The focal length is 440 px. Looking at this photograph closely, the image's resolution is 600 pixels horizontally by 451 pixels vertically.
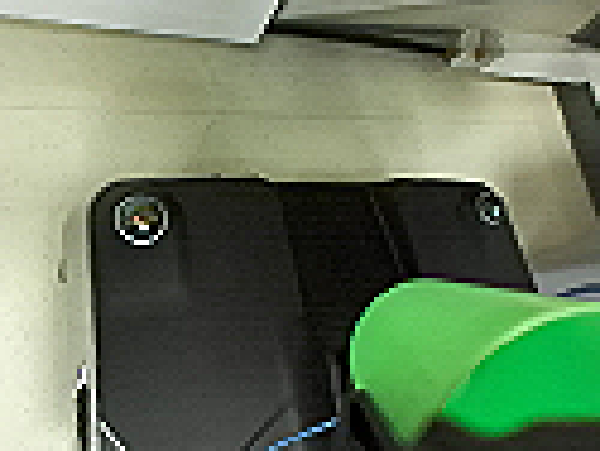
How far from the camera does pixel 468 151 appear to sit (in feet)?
3.859

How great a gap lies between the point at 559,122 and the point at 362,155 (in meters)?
0.801

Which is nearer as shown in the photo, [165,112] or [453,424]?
[453,424]

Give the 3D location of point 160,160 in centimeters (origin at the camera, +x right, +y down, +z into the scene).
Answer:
(-25.7, -12.0, 79.9)

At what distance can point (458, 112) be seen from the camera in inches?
46.95

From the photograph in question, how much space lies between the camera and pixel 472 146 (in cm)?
118.9

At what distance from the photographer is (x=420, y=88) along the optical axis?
44.94 inches

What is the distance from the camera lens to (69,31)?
788 millimetres

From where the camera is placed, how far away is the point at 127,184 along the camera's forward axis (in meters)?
0.481

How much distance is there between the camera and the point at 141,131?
798 mm

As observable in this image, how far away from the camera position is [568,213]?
131.0 cm

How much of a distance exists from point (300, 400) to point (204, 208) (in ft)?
0.782

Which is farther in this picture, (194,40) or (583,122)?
(583,122)

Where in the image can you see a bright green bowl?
[496, 362]

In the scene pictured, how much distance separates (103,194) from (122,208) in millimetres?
27

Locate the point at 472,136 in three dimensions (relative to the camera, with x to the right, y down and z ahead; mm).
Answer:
(474, -245, 1197)

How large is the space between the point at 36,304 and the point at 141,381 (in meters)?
0.350

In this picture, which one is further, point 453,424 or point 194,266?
point 194,266
